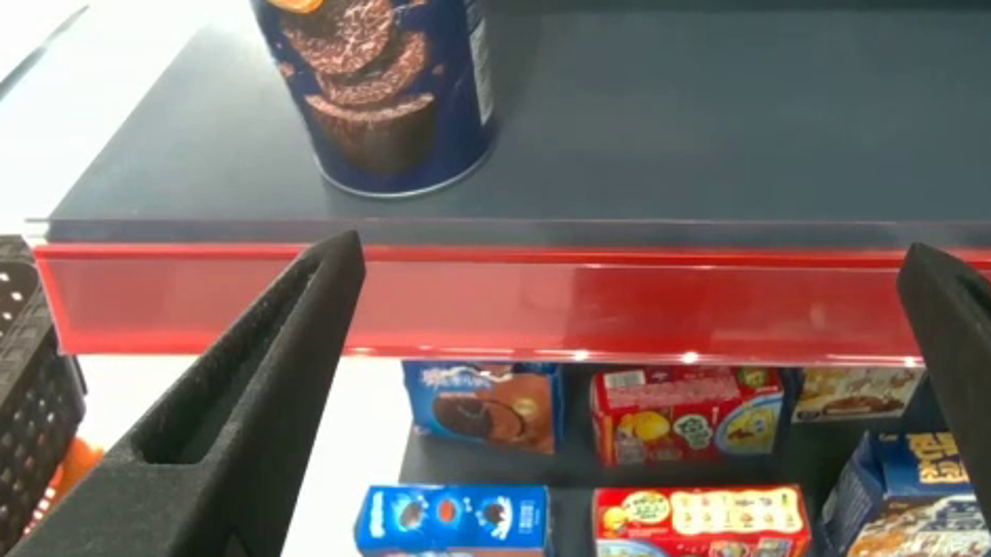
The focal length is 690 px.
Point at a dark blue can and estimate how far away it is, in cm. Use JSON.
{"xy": [376, 60], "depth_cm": 18.9}
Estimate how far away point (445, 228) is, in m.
0.214
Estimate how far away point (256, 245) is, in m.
0.219
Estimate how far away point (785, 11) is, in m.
0.291
